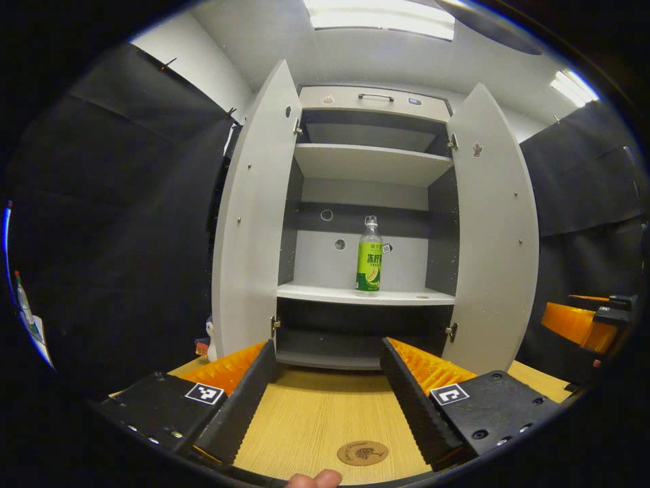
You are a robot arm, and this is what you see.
**Question:** camera to the grey cabinet at pixel 365,295 distance pls
Report lengths in cm. No need to be exact.
**Answer:** About 51 centimetres

**Question:** Which is the more distant of point 168,184 and point 211,341?
**Answer:** Point 168,184

**Question:** What's the extra depth of point 203,314 beyond point 383,114, in cm? No need to be exact.
**Answer:** About 40 centimetres

**Question:** Is point 143,226 less than 100 centimetres out from the lens? Answer yes or no.
**Answer:** Yes

**Question:** Tell me how far it is between the grey cabinet at pixel 365,295 and point 383,114. Report lengths in cm. No need to be exact.
**Answer:** About 60 centimetres

